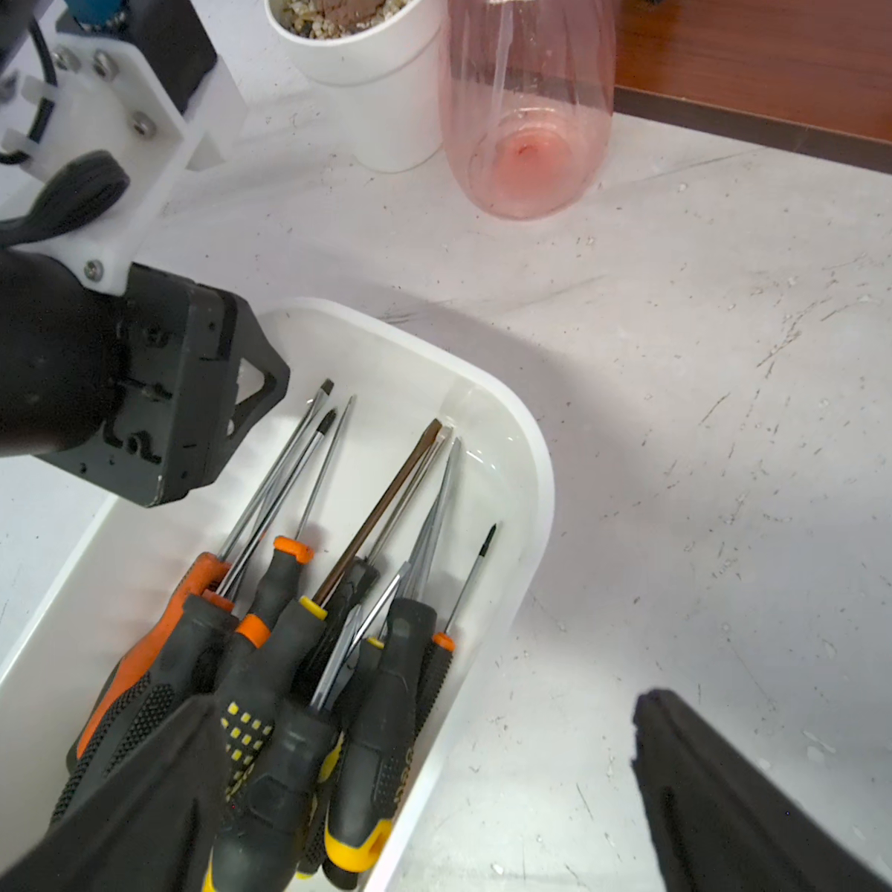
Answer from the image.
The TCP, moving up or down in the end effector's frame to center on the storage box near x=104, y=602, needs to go 77mm down.
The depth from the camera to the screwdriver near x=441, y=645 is 218mm.
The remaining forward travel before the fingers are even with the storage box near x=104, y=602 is 111mm.
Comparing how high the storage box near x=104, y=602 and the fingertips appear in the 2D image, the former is higher.
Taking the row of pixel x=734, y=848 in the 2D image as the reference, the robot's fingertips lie above it.
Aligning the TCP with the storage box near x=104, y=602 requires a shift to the left.
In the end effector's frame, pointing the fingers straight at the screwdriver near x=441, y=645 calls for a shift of 5mm right and 84mm down.
